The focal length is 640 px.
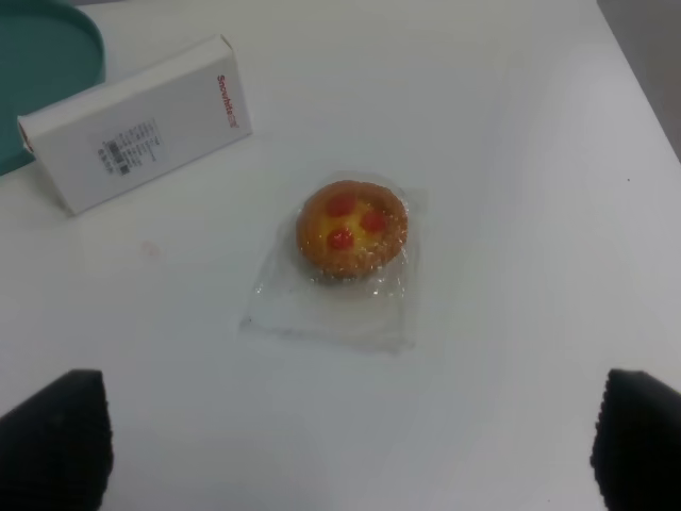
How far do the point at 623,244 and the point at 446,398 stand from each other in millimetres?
165

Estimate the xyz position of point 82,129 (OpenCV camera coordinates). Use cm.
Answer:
(-16.9, -8.6, 42.9)

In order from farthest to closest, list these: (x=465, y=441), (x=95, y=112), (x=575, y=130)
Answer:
(x=575, y=130)
(x=95, y=112)
(x=465, y=441)

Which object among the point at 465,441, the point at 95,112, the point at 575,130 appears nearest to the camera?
the point at 465,441

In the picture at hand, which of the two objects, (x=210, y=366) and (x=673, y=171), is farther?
(x=673, y=171)

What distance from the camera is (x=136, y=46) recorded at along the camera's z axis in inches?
23.27

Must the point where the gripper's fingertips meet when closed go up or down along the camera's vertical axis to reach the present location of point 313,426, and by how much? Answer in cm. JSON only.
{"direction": "down", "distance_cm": 6.5}

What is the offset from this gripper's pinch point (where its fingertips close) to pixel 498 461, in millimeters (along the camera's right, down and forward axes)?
(83, 80, 233)

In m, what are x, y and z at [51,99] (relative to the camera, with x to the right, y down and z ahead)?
(-0.235, -0.131, 0.532)

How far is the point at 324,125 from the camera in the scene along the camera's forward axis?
517mm

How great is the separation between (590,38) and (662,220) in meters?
0.201

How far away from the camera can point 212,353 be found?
402 millimetres

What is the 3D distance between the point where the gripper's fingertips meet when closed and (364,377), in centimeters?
26.9

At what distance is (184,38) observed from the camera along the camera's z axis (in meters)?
0.593

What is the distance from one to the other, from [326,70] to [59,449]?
50.1 centimetres

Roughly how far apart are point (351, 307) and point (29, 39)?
15.85 inches

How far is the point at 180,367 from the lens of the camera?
0.397 m

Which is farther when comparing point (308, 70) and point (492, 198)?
point (308, 70)

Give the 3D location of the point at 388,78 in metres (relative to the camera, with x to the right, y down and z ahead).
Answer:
(0.043, -0.154, 0.545)

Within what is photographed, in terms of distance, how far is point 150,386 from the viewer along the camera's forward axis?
15.41 inches

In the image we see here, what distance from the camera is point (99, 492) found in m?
0.109

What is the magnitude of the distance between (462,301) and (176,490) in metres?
0.204

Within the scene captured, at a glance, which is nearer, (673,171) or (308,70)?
(673,171)

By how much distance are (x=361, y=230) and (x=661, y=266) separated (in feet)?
0.640

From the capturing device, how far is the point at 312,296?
421 mm

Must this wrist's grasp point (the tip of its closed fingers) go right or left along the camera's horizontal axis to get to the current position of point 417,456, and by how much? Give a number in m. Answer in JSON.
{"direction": "right", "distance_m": 0.039}

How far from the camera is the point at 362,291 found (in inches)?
16.57
